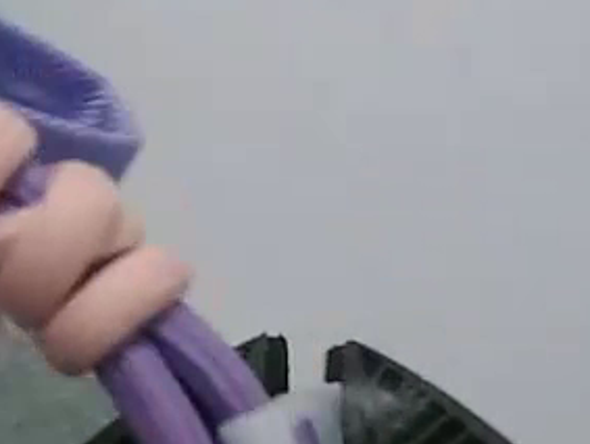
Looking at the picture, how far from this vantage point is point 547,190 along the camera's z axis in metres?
0.464

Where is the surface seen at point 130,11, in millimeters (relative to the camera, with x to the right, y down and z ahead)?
(-93, -120, 539)

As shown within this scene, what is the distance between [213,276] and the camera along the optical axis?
1.752 ft

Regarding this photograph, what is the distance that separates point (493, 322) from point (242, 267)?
14.2 cm

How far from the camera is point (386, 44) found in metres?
0.490

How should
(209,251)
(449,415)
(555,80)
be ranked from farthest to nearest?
(209,251), (555,80), (449,415)

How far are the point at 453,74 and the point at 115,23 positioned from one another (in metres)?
0.199

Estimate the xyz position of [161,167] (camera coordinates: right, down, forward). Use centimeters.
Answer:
(-7.5, -3.1, 54.0)

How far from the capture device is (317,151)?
0.507m

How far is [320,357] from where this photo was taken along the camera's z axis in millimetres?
515

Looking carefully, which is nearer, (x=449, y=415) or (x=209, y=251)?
(x=449, y=415)

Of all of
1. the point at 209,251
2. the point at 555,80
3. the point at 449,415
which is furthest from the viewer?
the point at 209,251

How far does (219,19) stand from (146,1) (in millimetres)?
46

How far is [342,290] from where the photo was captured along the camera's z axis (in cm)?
50.7

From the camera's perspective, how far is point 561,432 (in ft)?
1.536

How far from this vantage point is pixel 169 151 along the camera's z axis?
0.537 meters

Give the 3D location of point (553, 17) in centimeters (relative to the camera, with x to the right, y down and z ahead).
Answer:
(12.9, -10.2, 45.9)

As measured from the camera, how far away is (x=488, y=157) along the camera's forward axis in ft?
1.555

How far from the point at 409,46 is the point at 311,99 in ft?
0.198

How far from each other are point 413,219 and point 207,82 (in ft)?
0.459

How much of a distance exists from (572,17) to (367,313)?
0.612 feet

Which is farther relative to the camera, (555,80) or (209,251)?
(209,251)
